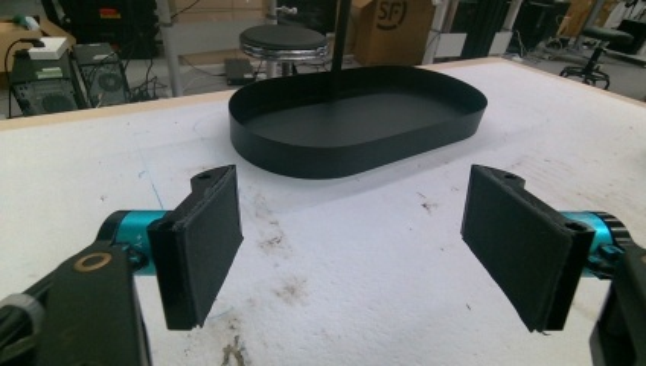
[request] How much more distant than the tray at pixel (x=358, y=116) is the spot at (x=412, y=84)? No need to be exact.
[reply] about 7 centimetres
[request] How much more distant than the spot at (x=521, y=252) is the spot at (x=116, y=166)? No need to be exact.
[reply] about 18 centimetres
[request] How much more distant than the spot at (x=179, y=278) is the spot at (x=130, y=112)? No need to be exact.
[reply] about 27 centimetres
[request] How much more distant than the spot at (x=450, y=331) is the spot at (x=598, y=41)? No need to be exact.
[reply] about 240 centimetres
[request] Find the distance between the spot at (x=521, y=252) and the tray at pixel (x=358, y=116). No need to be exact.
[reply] about 31 centimetres
